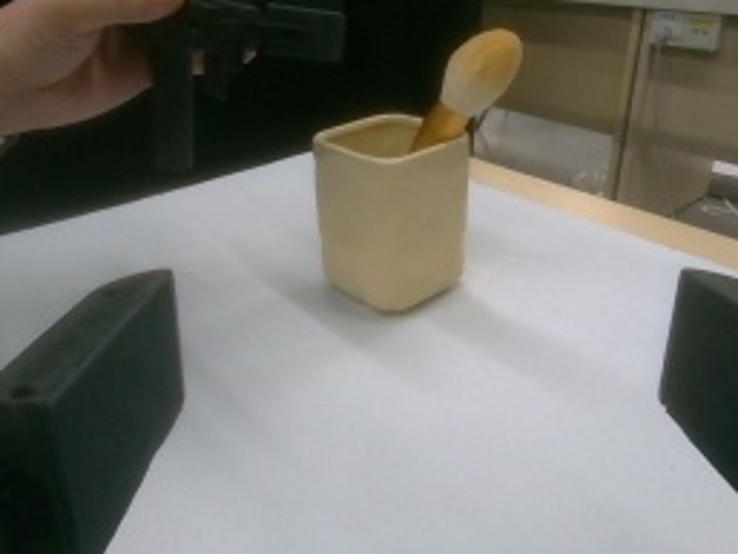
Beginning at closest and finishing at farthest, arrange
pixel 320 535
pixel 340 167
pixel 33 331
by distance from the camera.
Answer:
pixel 320 535, pixel 340 167, pixel 33 331

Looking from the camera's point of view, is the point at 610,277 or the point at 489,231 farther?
the point at 489,231

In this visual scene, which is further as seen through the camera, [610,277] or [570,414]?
[610,277]

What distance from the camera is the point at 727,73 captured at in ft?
4.892

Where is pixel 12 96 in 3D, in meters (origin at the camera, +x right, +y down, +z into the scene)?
(-0.194, -0.099, 0.335)

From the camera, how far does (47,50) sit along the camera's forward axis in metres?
0.315

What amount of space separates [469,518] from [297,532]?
7.6 centimetres

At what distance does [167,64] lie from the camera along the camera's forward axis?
0.354 metres

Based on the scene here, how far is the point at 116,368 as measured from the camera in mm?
80

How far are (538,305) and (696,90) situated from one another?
142.8 centimetres

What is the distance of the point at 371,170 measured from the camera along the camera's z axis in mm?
363

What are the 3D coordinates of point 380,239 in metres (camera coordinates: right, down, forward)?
(0.007, -0.023, 0.384)

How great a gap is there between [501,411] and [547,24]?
1.710 metres

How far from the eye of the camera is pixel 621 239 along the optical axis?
50.2 cm

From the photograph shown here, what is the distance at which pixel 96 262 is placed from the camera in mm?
492

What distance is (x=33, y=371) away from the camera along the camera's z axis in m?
0.070

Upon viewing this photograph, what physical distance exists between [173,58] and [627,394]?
1.037 feet

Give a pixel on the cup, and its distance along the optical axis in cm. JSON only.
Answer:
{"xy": [394, 225], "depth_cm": 37.8}
